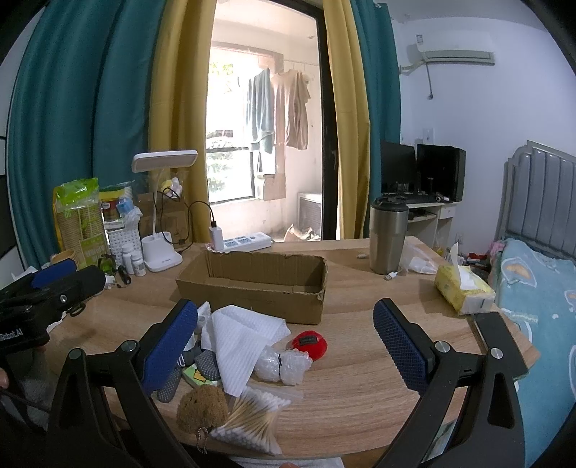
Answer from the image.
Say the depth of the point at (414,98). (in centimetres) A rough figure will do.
165 cm
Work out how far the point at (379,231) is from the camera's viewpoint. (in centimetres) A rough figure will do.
44 cm
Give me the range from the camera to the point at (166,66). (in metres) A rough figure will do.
0.53 m
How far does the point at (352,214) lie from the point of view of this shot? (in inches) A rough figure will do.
45 in
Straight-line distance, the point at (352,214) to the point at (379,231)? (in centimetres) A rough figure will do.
72 cm
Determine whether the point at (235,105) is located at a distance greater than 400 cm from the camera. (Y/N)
N
